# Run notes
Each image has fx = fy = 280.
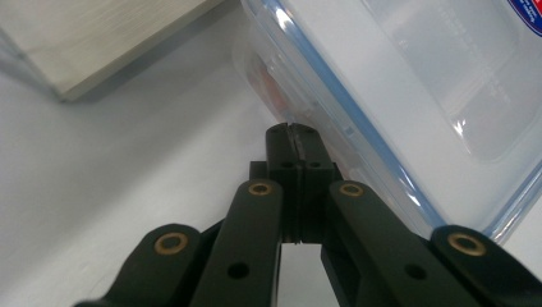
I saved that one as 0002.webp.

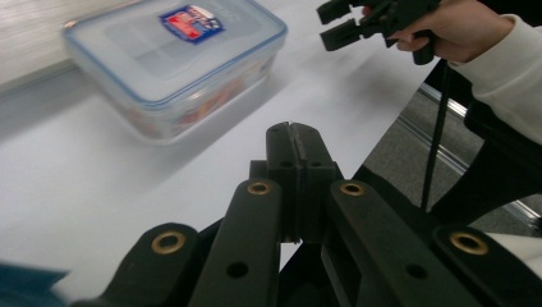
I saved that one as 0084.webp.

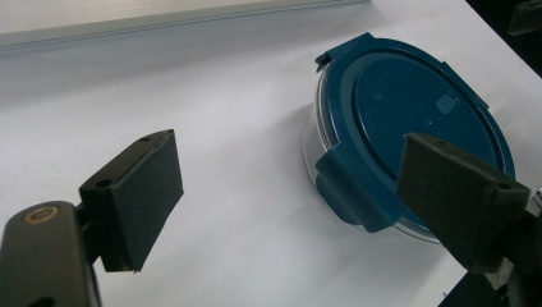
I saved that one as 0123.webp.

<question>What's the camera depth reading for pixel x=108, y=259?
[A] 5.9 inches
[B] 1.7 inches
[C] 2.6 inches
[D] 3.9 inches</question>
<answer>C</answer>
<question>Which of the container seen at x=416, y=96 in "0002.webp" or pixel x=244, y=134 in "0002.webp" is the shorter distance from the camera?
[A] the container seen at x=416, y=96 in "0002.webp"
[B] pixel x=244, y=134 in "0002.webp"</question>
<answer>B</answer>
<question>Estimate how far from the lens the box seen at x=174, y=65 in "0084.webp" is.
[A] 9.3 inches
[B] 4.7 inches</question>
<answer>A</answer>
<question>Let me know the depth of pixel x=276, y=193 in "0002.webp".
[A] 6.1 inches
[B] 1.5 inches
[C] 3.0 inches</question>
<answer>C</answer>
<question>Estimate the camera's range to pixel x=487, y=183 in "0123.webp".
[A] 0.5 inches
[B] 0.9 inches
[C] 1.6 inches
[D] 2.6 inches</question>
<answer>D</answer>
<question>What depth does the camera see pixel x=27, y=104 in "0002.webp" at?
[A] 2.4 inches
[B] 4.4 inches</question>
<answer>B</answer>
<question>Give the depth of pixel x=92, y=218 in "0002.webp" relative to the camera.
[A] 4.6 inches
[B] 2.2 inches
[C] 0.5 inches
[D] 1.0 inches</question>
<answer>A</answer>
